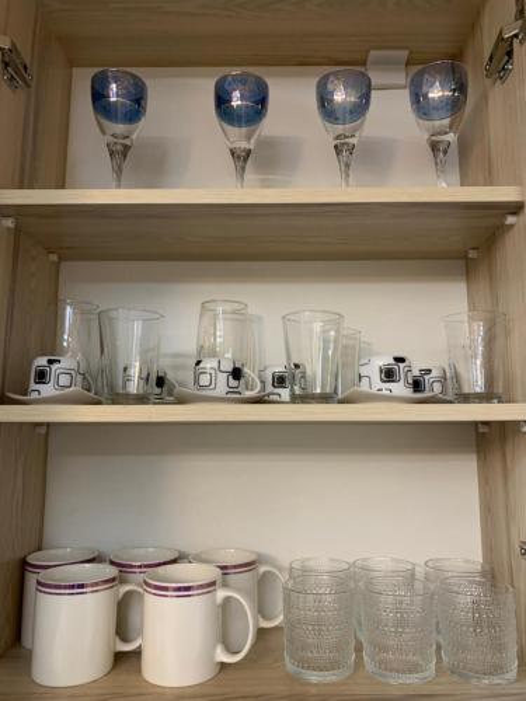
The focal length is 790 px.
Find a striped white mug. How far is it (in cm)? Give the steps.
Pixel: (77, 624)
Edge pixels: (61, 686), (93, 564)
Apparent span = √((93 - 61)² + (686 - 564)²) = 126 px
Physical span ≈ 11.8 cm
Distance from the camera = focal length · physical span / apparent span = 790 · 11.8 / 126 = 74.0 cm
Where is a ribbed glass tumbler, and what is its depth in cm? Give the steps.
Pixel: (319, 627)
Edge pixels: (316, 575), (321, 680)
Apparent span = √((321 - 316)² + (680 - 575)²) = 105 px
Physical span ≈ 10.0 cm
Distance from the camera = focal length · physical span / apparent span = 790 · 10.0 / 105 = 75.2 cm
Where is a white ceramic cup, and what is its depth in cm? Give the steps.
Pixel: (185, 624)
Edge pixels: (180, 686), (192, 564)
Apparent span = √((192 - 180)² + (686 - 564)²) = 123 px
Physical span ≈ 11.4 cm
Distance from the camera = focal length · physical span / apparent span = 790 · 11.4 / 123 = 73.2 cm
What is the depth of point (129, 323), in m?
0.82
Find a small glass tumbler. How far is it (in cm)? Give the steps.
Pixel: (479, 630)
Edge pixels: (466, 578), (493, 683)
Apparent span = √((493 - 466)² + (683 - 578)²) = 108 px
Physical span ≈ 10.2 cm
Distance from the camera = focal length · physical span / apparent span = 790 · 10.2 / 108 = 74.6 cm
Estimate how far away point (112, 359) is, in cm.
80.8
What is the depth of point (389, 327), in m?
0.94
